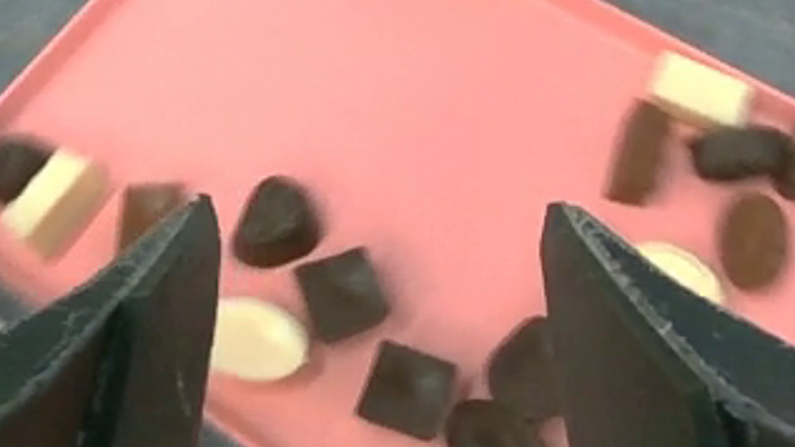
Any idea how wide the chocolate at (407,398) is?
2.8 centimeters

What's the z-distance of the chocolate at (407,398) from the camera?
32.0 centimeters

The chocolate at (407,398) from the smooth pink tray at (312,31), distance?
15.5 centimeters

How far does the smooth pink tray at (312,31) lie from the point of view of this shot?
40.4 centimeters

